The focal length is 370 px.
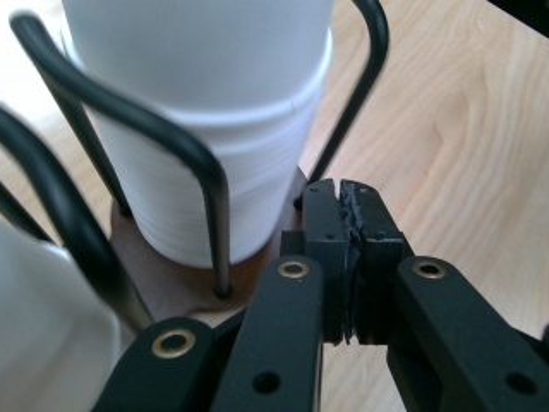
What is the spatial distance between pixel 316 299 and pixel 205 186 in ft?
0.129

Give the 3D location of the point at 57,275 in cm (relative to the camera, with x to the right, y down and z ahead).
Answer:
(-5.4, 1.7, 9.5)

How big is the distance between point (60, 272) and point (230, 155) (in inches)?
2.11

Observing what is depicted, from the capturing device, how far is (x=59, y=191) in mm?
69

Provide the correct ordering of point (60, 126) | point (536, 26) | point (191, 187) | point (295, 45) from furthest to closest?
point (536, 26)
point (60, 126)
point (191, 187)
point (295, 45)

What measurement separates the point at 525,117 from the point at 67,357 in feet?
1.135

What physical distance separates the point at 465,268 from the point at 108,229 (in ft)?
0.672

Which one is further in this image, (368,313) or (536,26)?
(536,26)

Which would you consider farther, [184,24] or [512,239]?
[512,239]

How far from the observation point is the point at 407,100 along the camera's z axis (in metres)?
0.282

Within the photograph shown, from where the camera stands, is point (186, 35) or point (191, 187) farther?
point (191, 187)

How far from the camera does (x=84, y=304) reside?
4.10 inches

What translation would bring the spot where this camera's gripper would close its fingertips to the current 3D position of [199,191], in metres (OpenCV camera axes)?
(-0.042, -0.011, 0.008)

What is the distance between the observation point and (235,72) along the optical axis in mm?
85

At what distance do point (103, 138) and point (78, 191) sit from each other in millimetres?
54

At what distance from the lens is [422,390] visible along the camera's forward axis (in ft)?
0.215

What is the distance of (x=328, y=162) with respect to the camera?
16.8 centimetres

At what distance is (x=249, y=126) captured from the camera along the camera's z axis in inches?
3.90

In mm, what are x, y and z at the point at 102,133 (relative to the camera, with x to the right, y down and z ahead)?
(-52, -22, 115)

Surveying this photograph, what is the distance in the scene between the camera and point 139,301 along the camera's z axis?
8.5cm

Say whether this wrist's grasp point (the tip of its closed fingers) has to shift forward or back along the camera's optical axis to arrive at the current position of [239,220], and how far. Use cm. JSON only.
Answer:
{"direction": "forward", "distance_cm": 3.5}

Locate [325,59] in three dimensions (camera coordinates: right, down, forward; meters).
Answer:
(0.015, -0.043, 0.108)

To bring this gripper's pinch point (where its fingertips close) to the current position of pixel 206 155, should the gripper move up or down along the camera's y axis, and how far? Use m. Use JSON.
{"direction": "up", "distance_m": 0.018}

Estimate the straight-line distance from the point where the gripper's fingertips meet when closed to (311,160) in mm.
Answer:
134

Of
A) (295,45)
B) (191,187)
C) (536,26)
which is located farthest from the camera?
(536,26)

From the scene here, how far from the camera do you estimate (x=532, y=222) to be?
243 mm

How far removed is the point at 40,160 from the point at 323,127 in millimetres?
205
